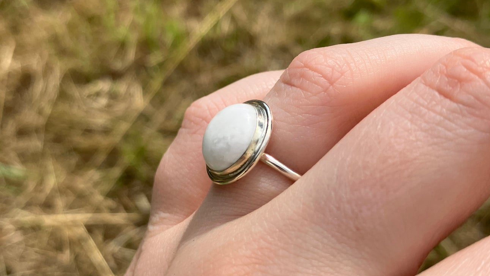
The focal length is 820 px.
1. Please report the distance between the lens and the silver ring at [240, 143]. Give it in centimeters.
12.3 centimeters
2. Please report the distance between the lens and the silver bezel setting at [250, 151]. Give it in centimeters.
12.3 centimeters
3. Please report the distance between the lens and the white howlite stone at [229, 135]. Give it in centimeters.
12.3 centimeters
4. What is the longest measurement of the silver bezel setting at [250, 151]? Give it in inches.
0.5 inches
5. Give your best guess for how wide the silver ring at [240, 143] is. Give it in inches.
0.6 inches
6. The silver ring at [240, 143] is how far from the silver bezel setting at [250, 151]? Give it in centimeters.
0.2 centimeters
